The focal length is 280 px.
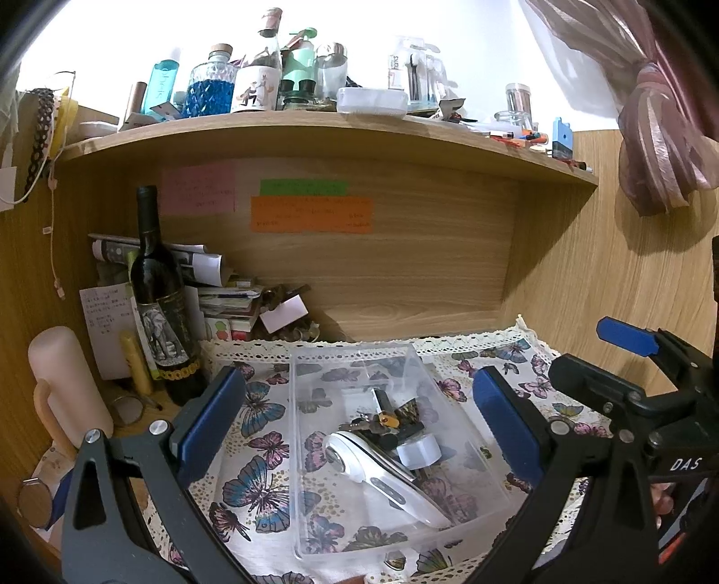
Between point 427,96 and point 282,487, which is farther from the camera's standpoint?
point 427,96

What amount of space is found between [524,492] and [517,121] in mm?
531

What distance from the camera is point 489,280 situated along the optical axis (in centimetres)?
55.4

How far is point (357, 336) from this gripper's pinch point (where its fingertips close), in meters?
0.41

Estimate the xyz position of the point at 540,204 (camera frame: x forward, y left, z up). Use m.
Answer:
(0.430, -0.347, 0.165)

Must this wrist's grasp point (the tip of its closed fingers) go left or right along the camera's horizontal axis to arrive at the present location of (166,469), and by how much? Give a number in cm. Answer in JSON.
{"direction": "left", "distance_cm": 4.8}

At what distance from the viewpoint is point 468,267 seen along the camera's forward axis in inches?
21.14

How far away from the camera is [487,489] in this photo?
0.21 meters

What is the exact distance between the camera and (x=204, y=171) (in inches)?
15.05

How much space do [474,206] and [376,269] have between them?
0.23 meters

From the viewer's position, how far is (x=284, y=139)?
276 mm

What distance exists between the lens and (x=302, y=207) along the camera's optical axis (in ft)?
1.45

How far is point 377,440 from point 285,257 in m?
0.33

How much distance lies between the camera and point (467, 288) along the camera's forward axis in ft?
1.81

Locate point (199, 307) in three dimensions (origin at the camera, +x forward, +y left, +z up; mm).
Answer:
(333, 219, -24)

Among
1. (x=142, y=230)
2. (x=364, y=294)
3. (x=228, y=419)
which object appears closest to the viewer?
(x=228, y=419)

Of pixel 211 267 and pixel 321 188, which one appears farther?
pixel 321 188

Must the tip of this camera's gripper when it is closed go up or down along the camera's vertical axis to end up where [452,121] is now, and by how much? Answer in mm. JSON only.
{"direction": "up", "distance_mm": 218}

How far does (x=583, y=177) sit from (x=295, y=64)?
1.483 feet

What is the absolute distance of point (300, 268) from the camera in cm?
47.5

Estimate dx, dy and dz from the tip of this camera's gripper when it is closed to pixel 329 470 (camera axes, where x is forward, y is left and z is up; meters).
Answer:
(0.112, 0.031, -0.153)

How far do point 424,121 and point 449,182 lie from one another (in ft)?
0.85

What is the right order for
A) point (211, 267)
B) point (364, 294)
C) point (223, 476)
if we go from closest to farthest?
point (223, 476) < point (211, 267) < point (364, 294)

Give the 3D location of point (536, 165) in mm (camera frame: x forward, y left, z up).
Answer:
(273, -224, 158)

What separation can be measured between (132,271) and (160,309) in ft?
0.20

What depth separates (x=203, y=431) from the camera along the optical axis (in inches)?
2.61
